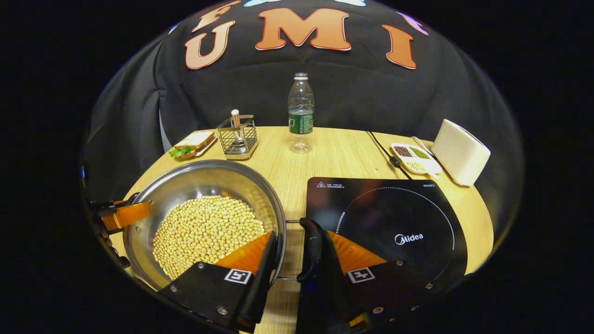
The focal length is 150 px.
The distance between the camera and the table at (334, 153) comes out to 40.6 centimeters.
The distance separating the bottle at (300, 113) and the cooktop at (385, 227) is roughly 30.8 centimeters.
Measured across, the bottle comes to 5.9 centimeters.
The distance between the camera and the dish comes out to 35.0 centimeters.
